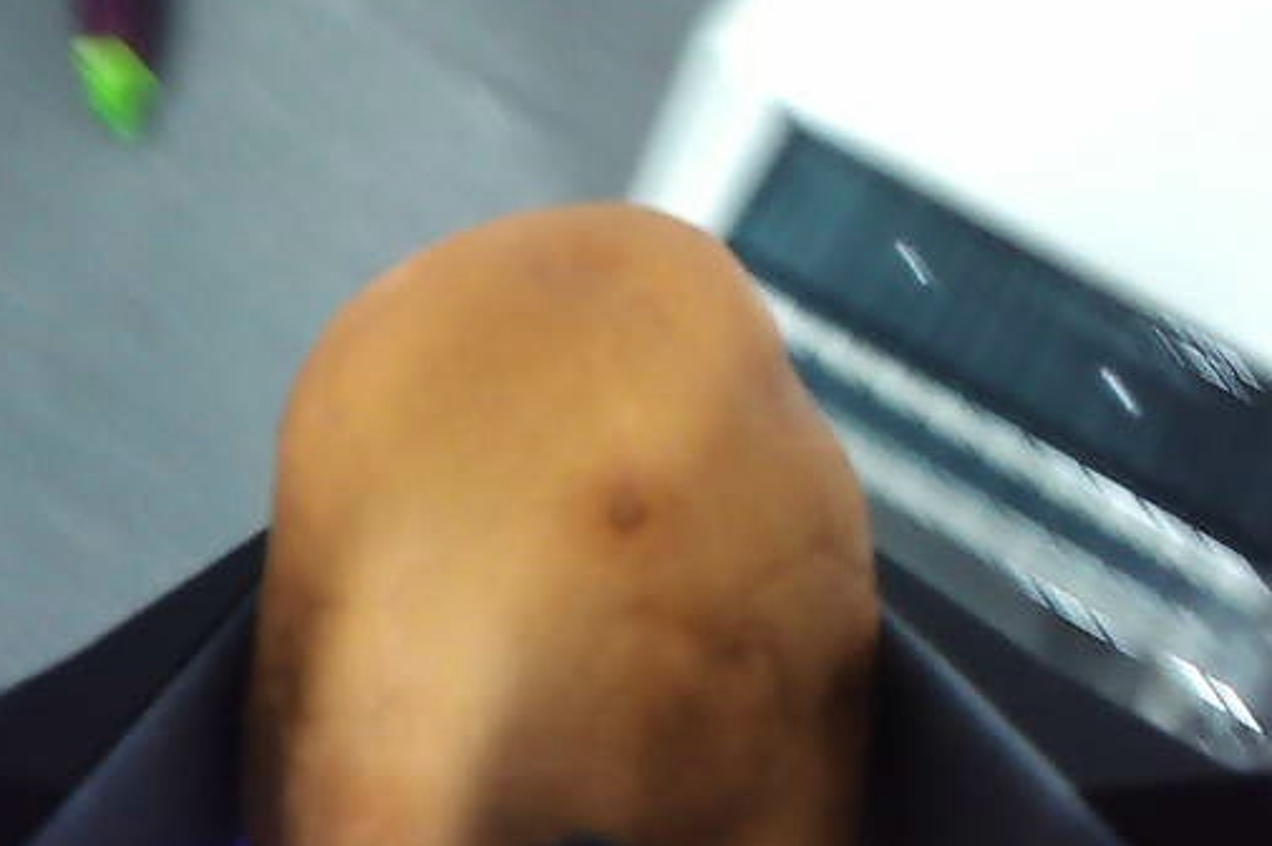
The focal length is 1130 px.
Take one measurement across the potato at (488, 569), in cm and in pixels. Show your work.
Physical span ≈ 5.3 cm
Endpoints: (268, 569), (872, 569)
Apparent span = 872 - 268 = 604 px
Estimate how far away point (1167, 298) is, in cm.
28.7
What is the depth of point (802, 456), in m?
0.097
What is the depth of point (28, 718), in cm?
8.4
